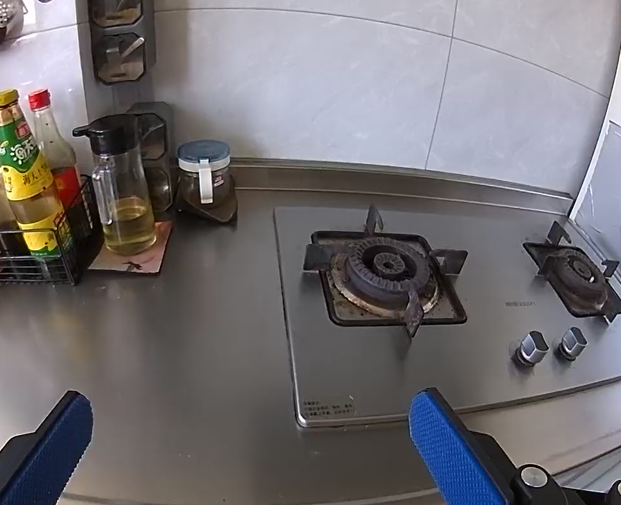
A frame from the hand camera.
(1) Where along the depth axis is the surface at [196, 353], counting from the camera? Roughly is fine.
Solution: 405 millimetres
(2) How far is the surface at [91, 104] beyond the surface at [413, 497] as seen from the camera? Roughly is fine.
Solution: 180 millimetres
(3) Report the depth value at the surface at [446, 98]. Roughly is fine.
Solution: 678 millimetres
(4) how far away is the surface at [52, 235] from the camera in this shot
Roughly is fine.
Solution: 420 millimetres
